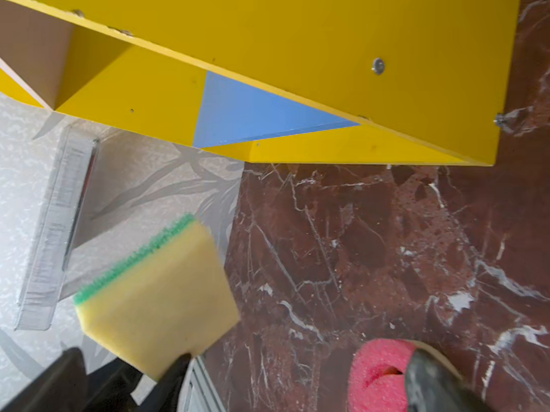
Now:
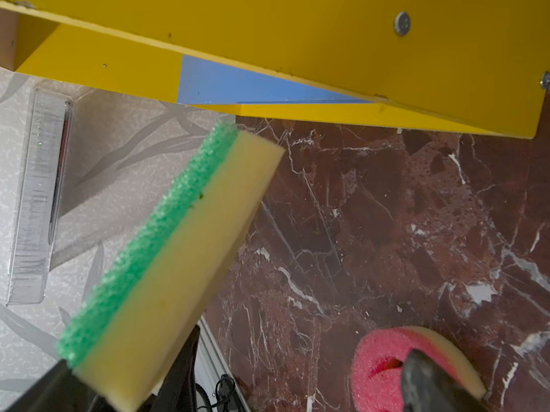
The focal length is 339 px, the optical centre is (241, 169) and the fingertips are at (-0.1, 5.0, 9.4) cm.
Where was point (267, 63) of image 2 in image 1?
[278, 84]
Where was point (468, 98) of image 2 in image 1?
[436, 126]
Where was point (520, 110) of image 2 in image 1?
[479, 136]
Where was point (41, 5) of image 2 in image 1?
[136, 34]
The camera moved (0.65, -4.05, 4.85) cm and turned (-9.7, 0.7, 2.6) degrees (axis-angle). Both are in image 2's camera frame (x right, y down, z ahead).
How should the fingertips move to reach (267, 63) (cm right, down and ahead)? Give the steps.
Match in image 1: (278, 84)
Lens distortion: small
Corrected for the turn = (278, 84) rotated by (9.7, -0.7, -2.6) degrees = (270, 18)
Disparity in y = 18 - 63 = -45 px
Pixels from centre = 18 - 169 = -151 px
Depth = (focal length × move down - pixels from centre × move ahead) / disparity = (339 × (-4.05) - (-151) × 4.85) / (-45) = (-1372.95 - (-732.35)) / (-45) = -640.6 / (-45) = 14.2 cm
Right of the camera ≈ 1.1 cm
Down from the camera ≈ -4.2 cm
From the fingertips = (right, down, depth) - fingertips = (1.1, -4.2, 14.2) - (-0.1, 5.0, 9.4) = (1.2, -9.2, 4.8) cm
Would the fingertips close on that exact spot? no
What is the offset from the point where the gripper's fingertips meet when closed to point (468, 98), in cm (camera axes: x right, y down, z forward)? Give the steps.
Match in image 1: (436, 126)
Lens distortion: small
Corrected for the turn = (436, 126) rotated by (9.7, -0.7, -2.6) degrees = (434, 57)
Disparity in y = 57 - 98 = -41 px
Pixels from centre = 57 - 169 = -112 px
Depth = (focal length × move down - pixels from centre × move ahead) / disparity = (339 × (-4.05) - (-112) × 4.85) / (-41) = (-1372.95 - (-543.2)) / (-41) = -829.75 / (-41) = 20.2 cm
Right of the camera ≈ 13.6 cm
Down from the camera ≈ -4.0 cm
From the fingertips = (right, down, depth) - fingertips = (13.6, -4.0, 20.2) - (-0.1, 5.0, 9.4) = (13.7, -9.0, 10.8) cm
Would the fingertips close on that exact spot? no
